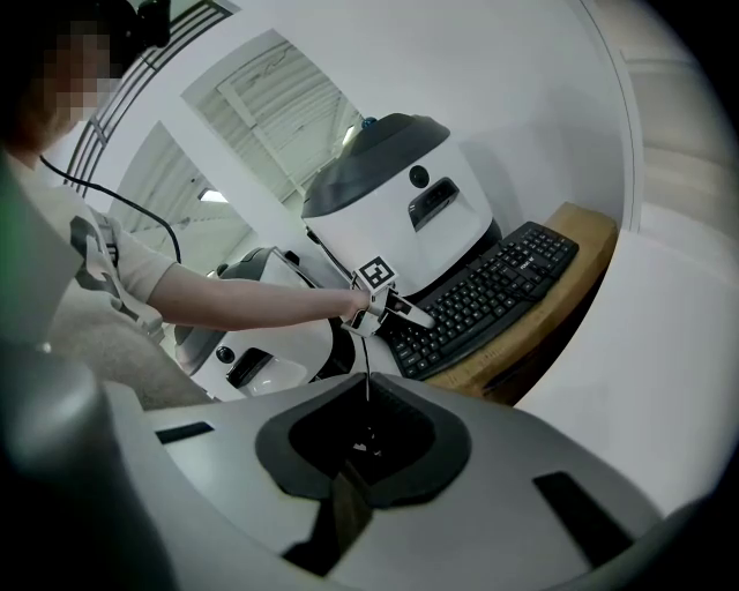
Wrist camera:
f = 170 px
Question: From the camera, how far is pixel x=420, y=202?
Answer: 374 millimeters

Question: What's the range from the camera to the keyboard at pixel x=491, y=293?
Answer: 286 millimeters

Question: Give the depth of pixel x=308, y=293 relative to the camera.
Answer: 320 millimeters

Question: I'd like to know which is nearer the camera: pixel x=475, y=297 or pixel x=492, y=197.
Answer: pixel x=475, y=297

